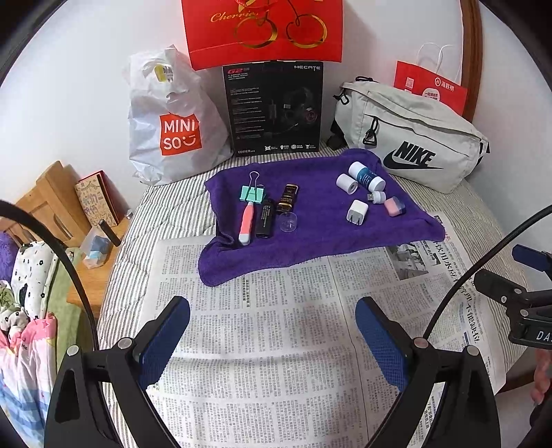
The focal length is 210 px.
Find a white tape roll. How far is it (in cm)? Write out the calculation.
Position in the image: (347, 183)
Opposite edges: (337, 177), (356, 190)
Apparent span = √((356 − 337)² + (190 − 177)²) = 23 px
Physical span ≈ 4.2 cm
Distance = focal length × physical span / apparent span = 210 × 4.2 / 23 = 38.3 cm
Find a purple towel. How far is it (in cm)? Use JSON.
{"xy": [310, 214], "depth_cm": 34.6}
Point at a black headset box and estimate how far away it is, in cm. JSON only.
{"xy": [274, 107], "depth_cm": 39.8}
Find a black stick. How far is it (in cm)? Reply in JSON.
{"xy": [264, 219], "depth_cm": 32.9}
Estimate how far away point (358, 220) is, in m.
0.32
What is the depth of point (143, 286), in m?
0.28
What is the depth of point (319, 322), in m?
0.23
